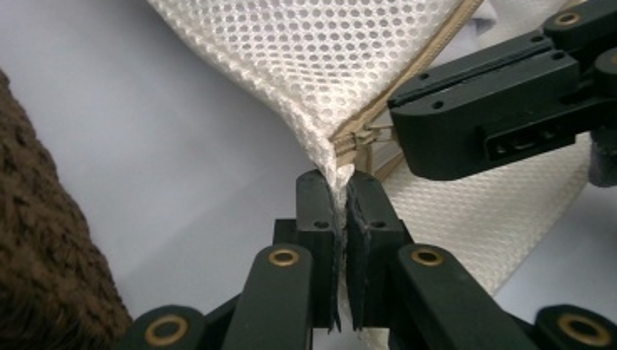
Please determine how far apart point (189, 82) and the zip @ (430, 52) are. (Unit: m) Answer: My estimate is 0.127 m.
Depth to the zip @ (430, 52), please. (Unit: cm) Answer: Somewhere near 10.5 cm.
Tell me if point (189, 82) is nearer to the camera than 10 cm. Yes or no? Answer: No.
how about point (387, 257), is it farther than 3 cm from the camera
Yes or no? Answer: Yes.
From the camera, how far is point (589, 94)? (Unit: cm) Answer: It's about 8.0 cm away.
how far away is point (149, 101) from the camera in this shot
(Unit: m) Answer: The camera is 0.176 m from point (149, 101).
